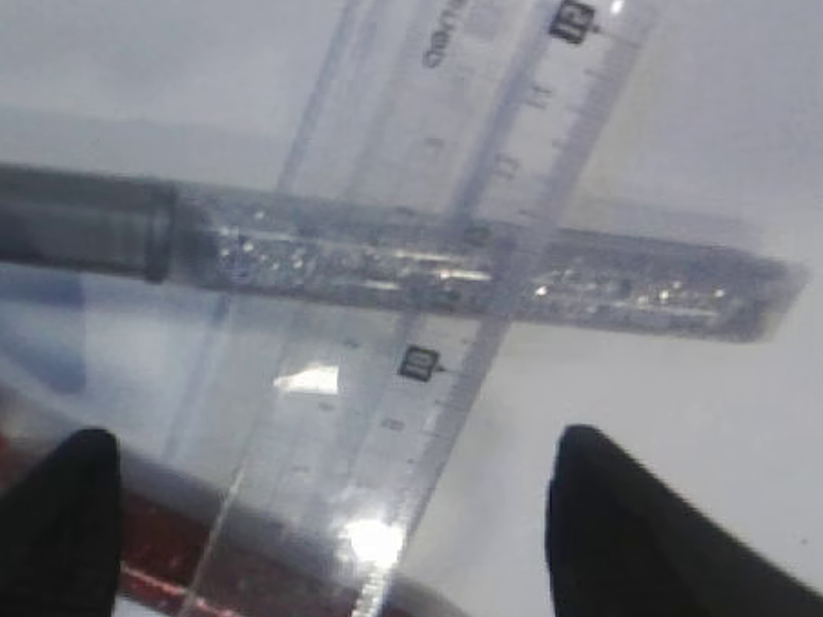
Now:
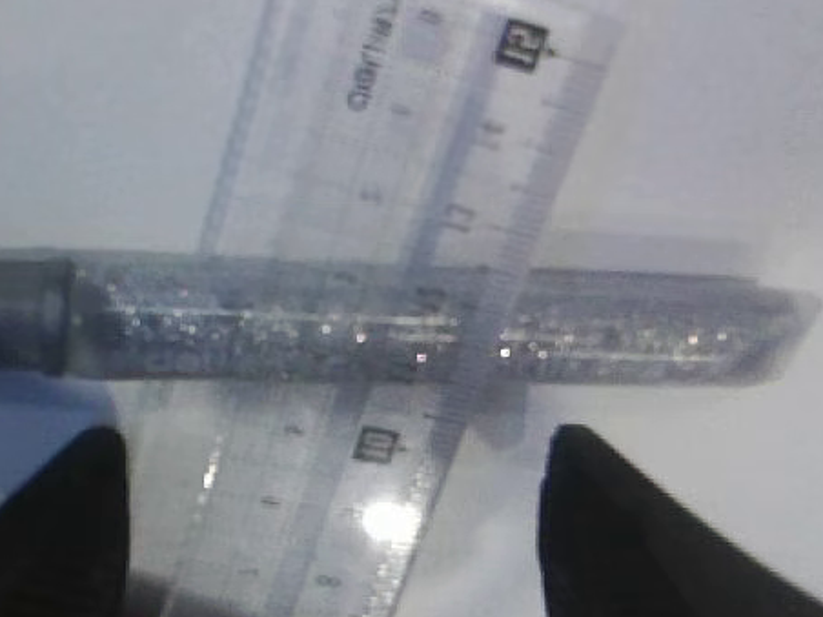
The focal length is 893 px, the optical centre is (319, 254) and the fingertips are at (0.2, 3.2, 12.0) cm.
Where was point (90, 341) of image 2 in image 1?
[188, 254]
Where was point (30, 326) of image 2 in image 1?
[140, 237]
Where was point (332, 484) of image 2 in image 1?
[377, 395]
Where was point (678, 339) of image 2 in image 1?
[683, 293]
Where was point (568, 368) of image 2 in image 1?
[587, 310]
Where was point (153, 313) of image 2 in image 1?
[242, 235]
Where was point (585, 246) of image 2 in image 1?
[609, 211]
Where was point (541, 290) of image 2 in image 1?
[569, 241]
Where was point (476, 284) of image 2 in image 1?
[515, 227]
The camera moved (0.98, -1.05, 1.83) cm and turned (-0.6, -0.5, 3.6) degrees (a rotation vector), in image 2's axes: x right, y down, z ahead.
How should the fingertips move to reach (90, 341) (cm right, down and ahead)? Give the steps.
Same point in image 1: (188, 254)
Lens distortion: small
With the camera's turn undone = (188, 254) rotated by (0.6, 0.5, -3.6) degrees = (196, 253)
Shift in x = 196 - 90 = 106 px
Pixels from centre = 196 - 319 = -123 px
Depth = (focal length · move right - pixels from centre · move ahead) / shift = (893 · 0.98 - (-123) · 1.83) / 106 = (875.14 - (-225.09)) / 106 = 1100.23 / 106 = 10.4 cm
Right of the camera = (x - centre x) · depth / focal length = (90 - 319) · 10.4 / 893 = -2.7 cm
Down from the camera = (y - centre y) · depth / focal length = (341 - 254) · 10.4 / 893 = 1.0 cm
Offset = (right, down, depth) - fingertips = (-2.7, 1.0, 10.4) - (0.2, 3.2, 12.0) = (-2.9, -2.2, -1.6) cm
Would the fingertips close on that exact spot? no
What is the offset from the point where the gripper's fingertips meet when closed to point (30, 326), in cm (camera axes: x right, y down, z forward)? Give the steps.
Same point in image 1: (140, 237)
Lens distortion: small
With the camera's turn undone = (140, 237) rotated by (0.6, 0.5, -3.6) degrees = (147, 239)
Shift in x = 147 - 30 = 117 px
Pixels from centre = 147 - 319 = -172 px
Depth = (focal length · move right - pixels from centre · move ahead) / shift = (893 · 0.98 - (-172) · 1.83) / 117 = (875.14 - (-314.76)) / 117 = 1189.9 / 117 = 10.2 cm
Right of the camera = (x - centre x) · depth / focal length = (30 - 319) · 10.2 / 893 = -3.3 cm
Down from the camera = (y - centre y) · depth / focal length = (326 - 254) · 10.2 / 893 = 0.8 cm
Offset = (right, down, depth) - fingertips = (-3.3, 0.8, 10.2) - (0.2, 3.2, 12.0) = (-3.5, -2.4, -1.8) cm
Would the fingertips close on that exact spot? no
